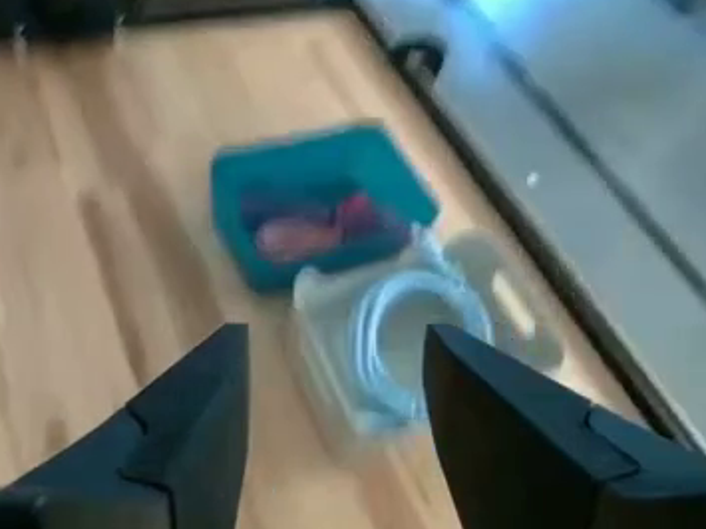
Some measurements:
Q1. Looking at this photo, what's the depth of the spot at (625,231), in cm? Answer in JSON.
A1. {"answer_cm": 210}

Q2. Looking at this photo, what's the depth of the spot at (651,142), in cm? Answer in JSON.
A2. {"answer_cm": 239}

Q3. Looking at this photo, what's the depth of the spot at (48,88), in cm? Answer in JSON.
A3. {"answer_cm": 63}

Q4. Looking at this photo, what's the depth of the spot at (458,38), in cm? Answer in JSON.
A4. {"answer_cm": 245}

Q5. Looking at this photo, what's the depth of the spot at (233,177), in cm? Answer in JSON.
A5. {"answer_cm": 58}

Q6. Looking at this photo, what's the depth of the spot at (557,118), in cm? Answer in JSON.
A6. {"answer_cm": 232}

